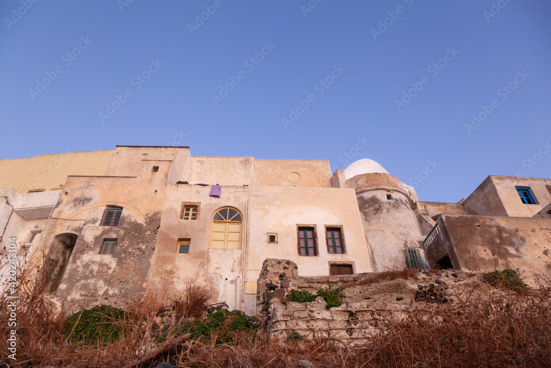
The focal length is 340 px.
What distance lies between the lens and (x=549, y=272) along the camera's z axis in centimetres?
1447

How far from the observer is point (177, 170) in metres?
24.7

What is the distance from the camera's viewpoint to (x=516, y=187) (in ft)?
79.1

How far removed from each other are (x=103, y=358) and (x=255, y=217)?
39.3 ft

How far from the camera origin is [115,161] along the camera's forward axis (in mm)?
24672

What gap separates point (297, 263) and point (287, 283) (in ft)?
19.3

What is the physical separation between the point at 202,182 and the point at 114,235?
8426 millimetres

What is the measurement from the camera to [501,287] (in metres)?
9.18

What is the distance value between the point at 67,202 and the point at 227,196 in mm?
8649

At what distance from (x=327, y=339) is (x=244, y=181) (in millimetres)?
18518

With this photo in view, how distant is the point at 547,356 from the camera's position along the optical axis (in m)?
5.42

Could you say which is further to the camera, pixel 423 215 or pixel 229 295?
pixel 423 215

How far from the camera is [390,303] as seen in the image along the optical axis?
29.9 ft

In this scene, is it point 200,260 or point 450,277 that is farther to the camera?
point 200,260

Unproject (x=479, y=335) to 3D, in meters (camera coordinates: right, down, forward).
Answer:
(3.64, 2.69, 6.12)

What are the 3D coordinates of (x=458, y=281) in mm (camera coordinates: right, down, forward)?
(5205, 2763, 9789)

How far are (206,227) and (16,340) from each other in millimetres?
11268

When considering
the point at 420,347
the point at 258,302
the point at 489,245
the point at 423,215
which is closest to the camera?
the point at 420,347

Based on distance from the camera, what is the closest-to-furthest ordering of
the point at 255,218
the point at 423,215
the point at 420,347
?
the point at 420,347, the point at 255,218, the point at 423,215

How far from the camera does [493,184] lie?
23906 millimetres

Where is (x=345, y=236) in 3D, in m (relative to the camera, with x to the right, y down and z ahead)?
(3.66, 2.75, 18.02)

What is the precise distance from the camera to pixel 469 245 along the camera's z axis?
584 inches

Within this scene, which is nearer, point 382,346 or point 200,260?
point 382,346
